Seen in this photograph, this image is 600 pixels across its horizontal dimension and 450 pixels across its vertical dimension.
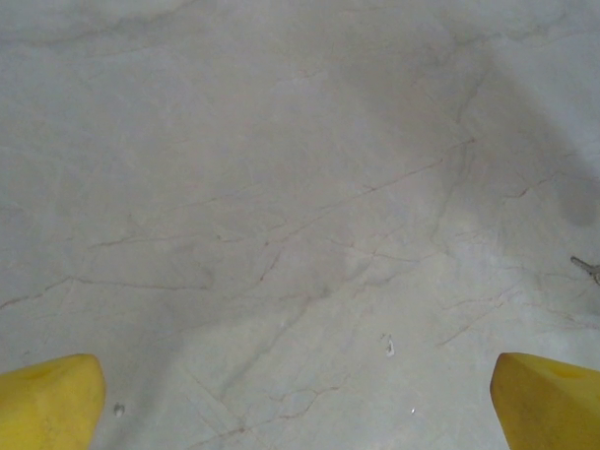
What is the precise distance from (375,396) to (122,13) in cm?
24.5

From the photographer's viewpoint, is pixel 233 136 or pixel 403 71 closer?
pixel 233 136

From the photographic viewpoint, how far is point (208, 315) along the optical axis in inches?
7.20

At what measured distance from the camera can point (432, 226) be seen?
0.243 metres

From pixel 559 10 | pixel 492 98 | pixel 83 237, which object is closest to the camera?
pixel 83 237

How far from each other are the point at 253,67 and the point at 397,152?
0.103 m

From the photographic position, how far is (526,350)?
246 mm

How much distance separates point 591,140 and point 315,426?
0.323m

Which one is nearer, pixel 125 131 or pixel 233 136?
pixel 125 131

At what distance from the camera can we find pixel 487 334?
0.781ft

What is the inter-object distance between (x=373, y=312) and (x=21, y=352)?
0.166 metres

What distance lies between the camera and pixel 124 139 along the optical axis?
0.189m

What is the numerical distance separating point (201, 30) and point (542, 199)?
26.1cm

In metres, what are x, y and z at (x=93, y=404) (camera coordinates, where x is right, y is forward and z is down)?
(-0.048, 0.088, 0.042)

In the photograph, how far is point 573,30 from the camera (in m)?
0.359

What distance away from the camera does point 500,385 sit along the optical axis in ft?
0.299

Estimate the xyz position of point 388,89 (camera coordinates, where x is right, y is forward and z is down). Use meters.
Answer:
(0.059, 0.259, -0.091)

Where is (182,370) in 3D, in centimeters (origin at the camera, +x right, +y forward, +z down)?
(-5.3, 17.3, 6.6)

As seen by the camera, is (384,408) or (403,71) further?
(403,71)

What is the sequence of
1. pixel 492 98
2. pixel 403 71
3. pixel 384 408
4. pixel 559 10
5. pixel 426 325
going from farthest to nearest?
pixel 559 10 > pixel 492 98 > pixel 403 71 > pixel 426 325 > pixel 384 408

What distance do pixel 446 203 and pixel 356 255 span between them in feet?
0.257

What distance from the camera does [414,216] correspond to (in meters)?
0.240

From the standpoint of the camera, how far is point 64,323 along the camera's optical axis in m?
0.161
